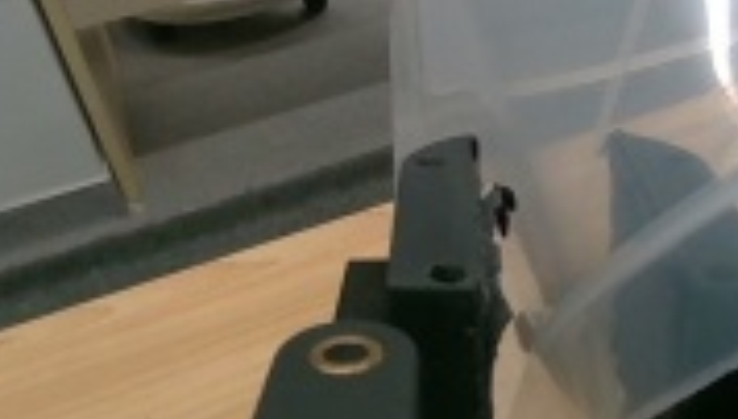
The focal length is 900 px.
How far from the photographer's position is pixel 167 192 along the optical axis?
1560 millimetres

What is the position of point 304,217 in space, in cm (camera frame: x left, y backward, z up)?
(9.9, -145.4, -1.1)

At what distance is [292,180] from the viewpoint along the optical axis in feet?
5.032

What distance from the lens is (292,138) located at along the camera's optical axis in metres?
1.625

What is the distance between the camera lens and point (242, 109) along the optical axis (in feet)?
5.619

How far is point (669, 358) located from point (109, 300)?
426mm

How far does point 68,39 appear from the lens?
4.430 ft

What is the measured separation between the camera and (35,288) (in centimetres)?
142.3

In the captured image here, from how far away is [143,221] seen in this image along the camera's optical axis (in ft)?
4.937

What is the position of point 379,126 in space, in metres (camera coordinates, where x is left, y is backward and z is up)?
(-0.022, -1.614, 0.151)

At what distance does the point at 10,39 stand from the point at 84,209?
0.310 metres

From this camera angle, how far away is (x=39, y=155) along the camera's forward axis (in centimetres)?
142.5

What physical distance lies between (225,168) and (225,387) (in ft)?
3.930

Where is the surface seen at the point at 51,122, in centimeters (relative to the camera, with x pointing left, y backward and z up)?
(47.5, -139.8, 13.4)

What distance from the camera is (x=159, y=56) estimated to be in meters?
1.920
